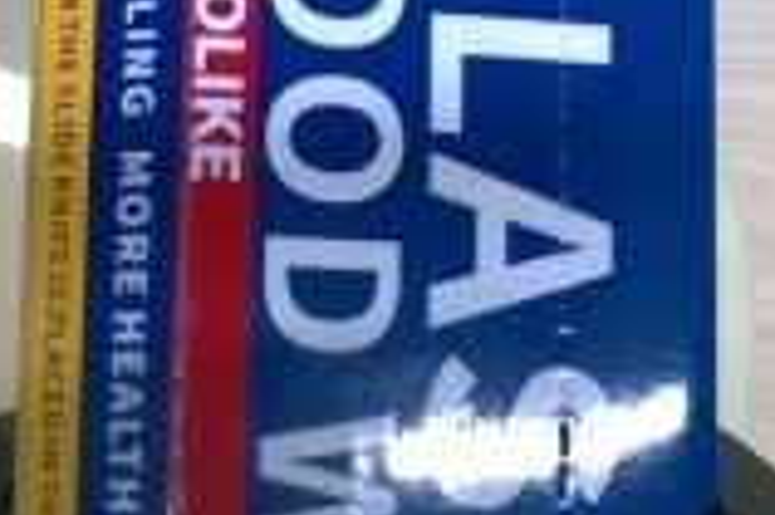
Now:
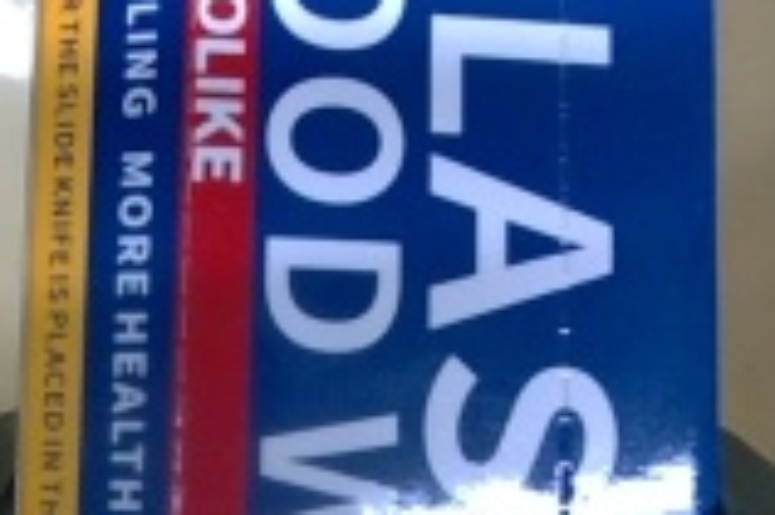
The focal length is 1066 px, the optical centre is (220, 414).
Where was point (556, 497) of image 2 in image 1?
moved
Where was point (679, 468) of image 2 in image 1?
moved
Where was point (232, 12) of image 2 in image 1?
moved
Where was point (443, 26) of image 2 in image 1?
moved
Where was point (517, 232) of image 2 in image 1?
moved
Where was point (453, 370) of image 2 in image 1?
moved
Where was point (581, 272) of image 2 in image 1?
moved
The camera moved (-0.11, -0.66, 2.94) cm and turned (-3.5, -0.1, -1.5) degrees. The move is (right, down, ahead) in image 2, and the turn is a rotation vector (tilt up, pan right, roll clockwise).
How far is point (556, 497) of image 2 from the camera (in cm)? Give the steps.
Same point in image 1: it moved, so can't triangulate
Estimated depth ≈ 8.2 cm
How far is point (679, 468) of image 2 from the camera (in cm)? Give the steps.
Same point in image 1: it moved, so can't triangulate
Estimated depth ≈ 8.3 cm
